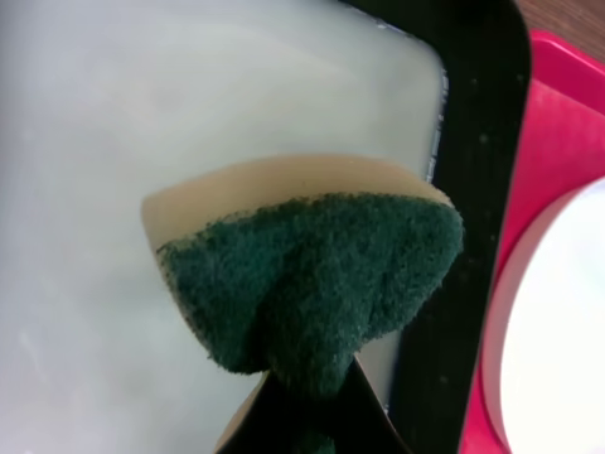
From where the camera sits, does point [319, 401] lie nearer than point [115, 423]?
(A) Yes (B) No
A

Which is the more distant of point [528, 225] and point [367, 332]?
(A) point [528, 225] (B) point [367, 332]
A

ok so point [279, 367] and point [591, 367], which one is further away from the camera in this shot
(A) point [591, 367] (B) point [279, 367]
A

Point [527, 339] — depth?
(A) 42.2 cm (B) 22.6 cm
B

Estimate, in the real 3D scene, the distance from point [528, 225] to point [279, 367].
(A) 12.9 cm (B) 19.4 cm (C) 8.6 cm (D) 5.7 cm
B

